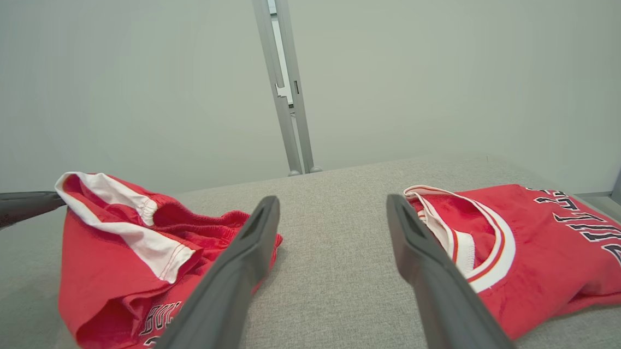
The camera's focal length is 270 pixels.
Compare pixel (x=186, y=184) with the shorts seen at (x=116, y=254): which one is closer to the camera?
The shorts seen at (x=116, y=254).
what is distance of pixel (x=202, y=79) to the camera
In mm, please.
738mm.
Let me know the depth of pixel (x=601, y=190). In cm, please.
87.8cm.
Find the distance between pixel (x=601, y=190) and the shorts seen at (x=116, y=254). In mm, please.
1377mm.
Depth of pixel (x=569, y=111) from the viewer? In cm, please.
76.6cm.
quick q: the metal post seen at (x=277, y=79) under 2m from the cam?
Yes.
